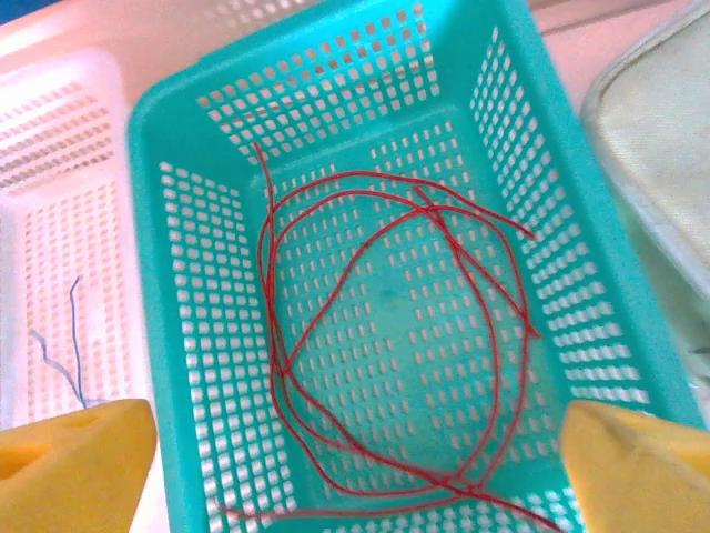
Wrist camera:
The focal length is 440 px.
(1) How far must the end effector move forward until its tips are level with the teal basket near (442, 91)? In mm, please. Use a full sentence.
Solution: Depth-wise, along the approach, the teal basket lies in front of the fingers by 290 mm.
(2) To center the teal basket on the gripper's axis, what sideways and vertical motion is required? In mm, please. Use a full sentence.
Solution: The planar move that aligns the end effector with the teal basket is 64 mm right and 42 mm up.
